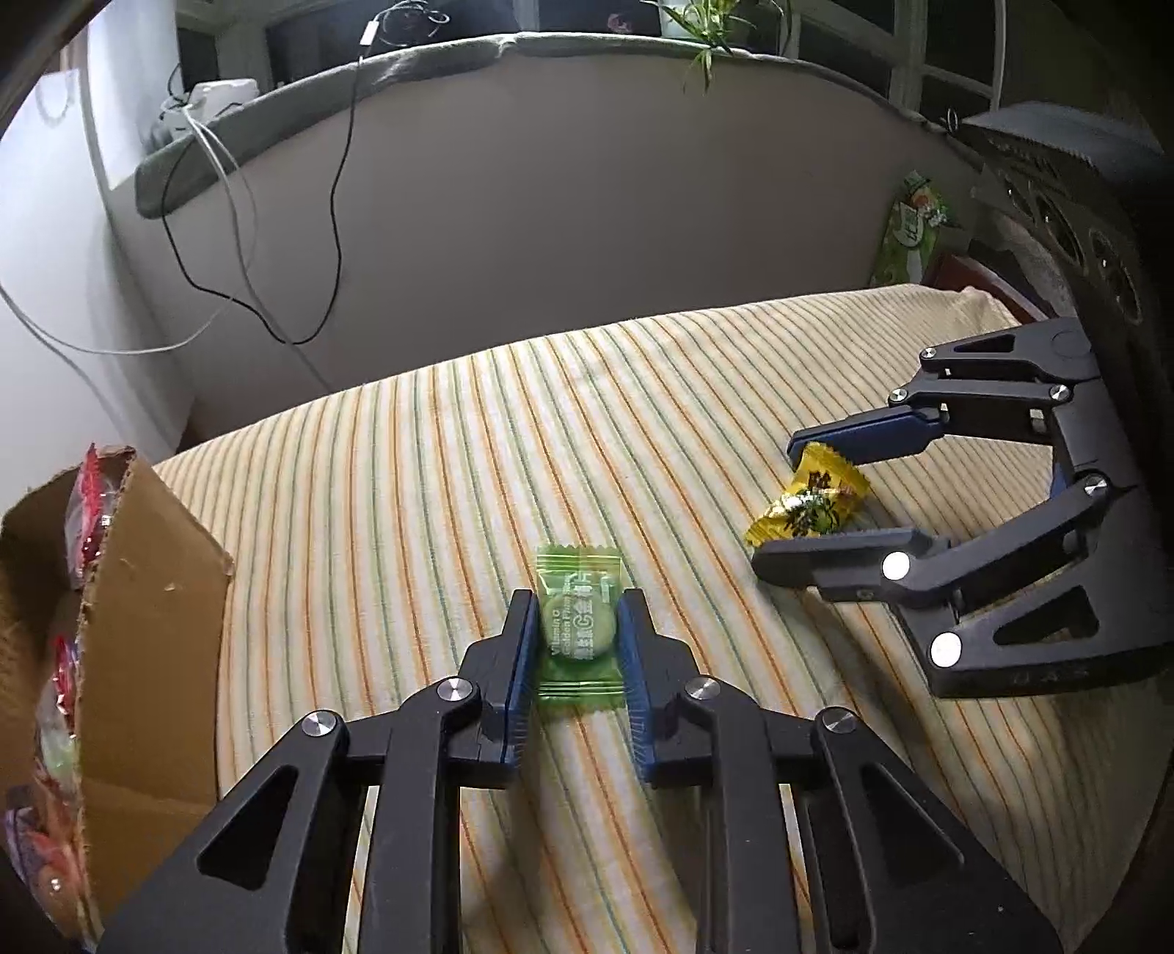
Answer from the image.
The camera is 12.4 cm above the bed.
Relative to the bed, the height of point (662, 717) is 3.9 cm.
